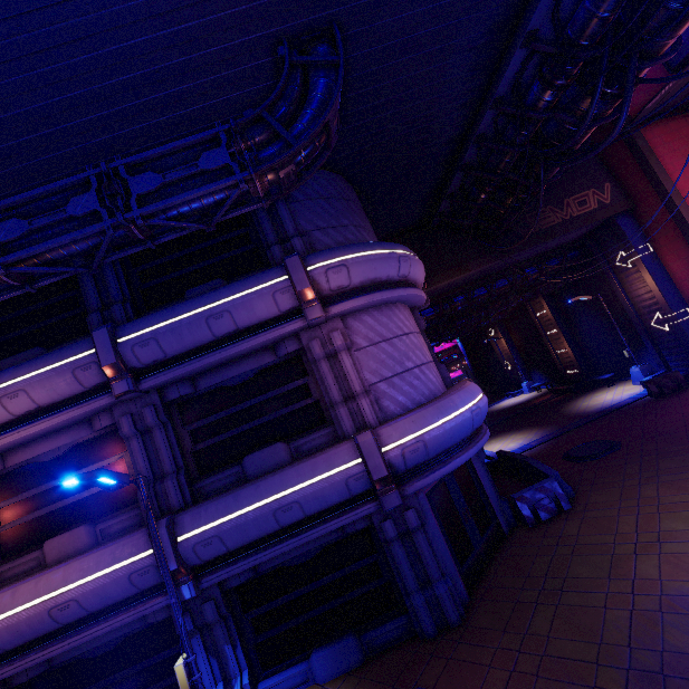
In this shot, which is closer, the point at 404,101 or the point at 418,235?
the point at 404,101

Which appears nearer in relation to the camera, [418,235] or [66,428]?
[66,428]

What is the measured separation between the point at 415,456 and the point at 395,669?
437cm

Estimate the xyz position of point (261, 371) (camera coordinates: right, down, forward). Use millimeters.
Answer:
(-2230, 720, 9692)

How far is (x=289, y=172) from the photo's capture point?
23.3 ft

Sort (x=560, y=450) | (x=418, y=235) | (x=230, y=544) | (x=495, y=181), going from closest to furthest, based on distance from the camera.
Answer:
(x=230, y=544) → (x=495, y=181) → (x=560, y=450) → (x=418, y=235)

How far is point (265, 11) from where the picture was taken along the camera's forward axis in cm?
659

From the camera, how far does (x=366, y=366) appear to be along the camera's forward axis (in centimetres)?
949

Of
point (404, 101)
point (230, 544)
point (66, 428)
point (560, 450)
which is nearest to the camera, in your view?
point (230, 544)

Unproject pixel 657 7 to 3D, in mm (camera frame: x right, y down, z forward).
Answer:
(6730, -7258, 7549)

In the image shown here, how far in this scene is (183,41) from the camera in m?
6.54

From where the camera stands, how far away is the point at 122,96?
7.03 metres

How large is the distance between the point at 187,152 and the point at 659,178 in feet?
69.7

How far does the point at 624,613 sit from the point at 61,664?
39.5ft

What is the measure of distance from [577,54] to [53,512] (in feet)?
57.8

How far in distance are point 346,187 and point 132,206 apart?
6972 millimetres

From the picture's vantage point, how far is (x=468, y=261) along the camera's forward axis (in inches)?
719

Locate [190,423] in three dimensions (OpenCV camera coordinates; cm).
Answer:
(-404, 208, 943)

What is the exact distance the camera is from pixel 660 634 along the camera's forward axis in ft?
19.5

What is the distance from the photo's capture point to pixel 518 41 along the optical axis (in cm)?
921

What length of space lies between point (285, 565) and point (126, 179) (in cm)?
907

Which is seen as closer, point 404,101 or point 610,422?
point 404,101

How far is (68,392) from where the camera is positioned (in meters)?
8.53
